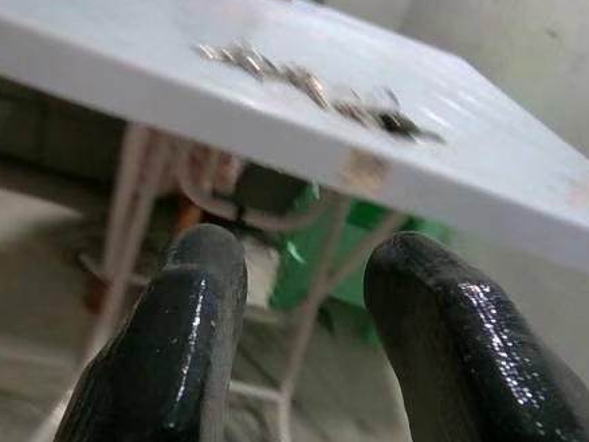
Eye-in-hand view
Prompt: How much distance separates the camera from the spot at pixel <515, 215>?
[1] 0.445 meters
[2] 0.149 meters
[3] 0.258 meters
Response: [1]

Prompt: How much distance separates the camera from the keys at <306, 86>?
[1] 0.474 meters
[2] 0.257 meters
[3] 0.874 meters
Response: [1]

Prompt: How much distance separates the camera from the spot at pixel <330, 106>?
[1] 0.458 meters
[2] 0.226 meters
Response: [1]

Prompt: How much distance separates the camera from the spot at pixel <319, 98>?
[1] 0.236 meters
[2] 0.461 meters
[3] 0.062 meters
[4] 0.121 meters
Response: [2]

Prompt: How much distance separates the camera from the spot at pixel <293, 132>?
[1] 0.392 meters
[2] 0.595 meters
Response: [1]

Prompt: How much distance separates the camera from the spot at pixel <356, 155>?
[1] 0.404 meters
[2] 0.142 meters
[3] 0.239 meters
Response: [1]

